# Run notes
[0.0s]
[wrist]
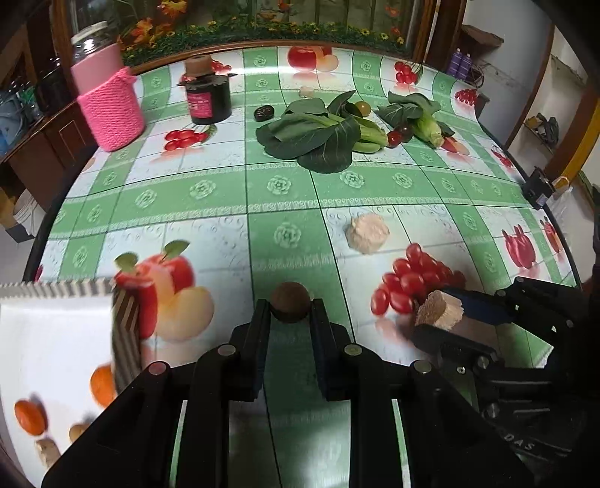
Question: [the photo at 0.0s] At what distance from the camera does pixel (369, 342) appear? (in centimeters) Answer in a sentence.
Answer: Relative to the camera, pixel (369, 342) sits at a depth of 13.0 centimetres.

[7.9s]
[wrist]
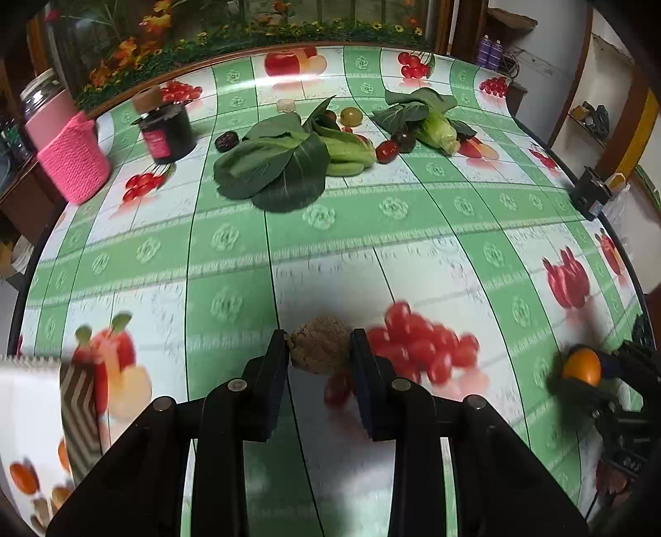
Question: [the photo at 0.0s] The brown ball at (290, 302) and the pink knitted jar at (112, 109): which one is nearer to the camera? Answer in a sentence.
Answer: The nearer to the camera, of the brown ball at (290, 302) and the pink knitted jar at (112, 109), is the brown ball.

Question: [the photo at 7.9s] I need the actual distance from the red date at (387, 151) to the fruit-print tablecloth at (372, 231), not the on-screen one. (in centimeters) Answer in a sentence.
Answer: The direct distance between the red date at (387, 151) and the fruit-print tablecloth at (372, 231) works out to 9.2 centimetres.

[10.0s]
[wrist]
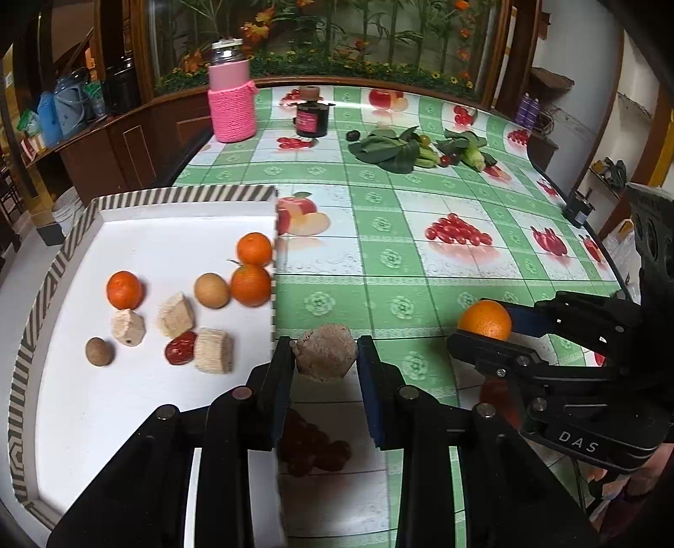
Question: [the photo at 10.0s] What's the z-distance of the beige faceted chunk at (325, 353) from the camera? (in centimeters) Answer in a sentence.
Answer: Along the camera's viewing axis, the beige faceted chunk at (325, 353) is 10.8 centimetres out.

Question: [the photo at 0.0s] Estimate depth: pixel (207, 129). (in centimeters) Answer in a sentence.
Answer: The depth of pixel (207, 129) is 24.6 centimetres.

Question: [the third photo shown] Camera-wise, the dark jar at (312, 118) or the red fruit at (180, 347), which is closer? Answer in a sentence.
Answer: Of the dark jar at (312, 118) and the red fruit at (180, 347), nearest the camera position is the red fruit.

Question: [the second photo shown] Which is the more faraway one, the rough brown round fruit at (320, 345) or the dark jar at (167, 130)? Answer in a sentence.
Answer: Comparing the rough brown round fruit at (320, 345) with the dark jar at (167, 130), the object at greater depth is the dark jar.

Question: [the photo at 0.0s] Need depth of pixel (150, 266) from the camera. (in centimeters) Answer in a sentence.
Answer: Pixel (150, 266) sits 14.9 centimetres from the camera.

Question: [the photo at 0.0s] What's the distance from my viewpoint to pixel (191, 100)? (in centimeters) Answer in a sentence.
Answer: As far as I can tell, pixel (191, 100) is 22.3 centimetres from the camera.

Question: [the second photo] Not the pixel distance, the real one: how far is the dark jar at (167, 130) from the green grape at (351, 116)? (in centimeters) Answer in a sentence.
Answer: Measured in 3D, the distance from the dark jar at (167, 130) to the green grape at (351, 116) is 19.8 centimetres.

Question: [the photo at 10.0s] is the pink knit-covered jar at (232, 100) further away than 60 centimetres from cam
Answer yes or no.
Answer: No.

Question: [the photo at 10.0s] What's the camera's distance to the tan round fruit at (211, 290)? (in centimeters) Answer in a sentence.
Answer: The range from the camera to the tan round fruit at (211, 290) is 17.2 centimetres.

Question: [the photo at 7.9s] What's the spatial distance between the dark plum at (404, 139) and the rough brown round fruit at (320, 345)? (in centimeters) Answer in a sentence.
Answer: The estimated distance from the rough brown round fruit at (320, 345) to the dark plum at (404, 139) is 21.1 centimetres.

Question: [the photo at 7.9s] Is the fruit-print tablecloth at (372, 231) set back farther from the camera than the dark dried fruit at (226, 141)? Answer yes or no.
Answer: No.

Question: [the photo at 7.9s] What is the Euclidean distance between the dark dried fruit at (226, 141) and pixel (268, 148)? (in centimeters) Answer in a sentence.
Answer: Going straight from the dark dried fruit at (226, 141) to pixel (268, 148) covers 7.5 centimetres.

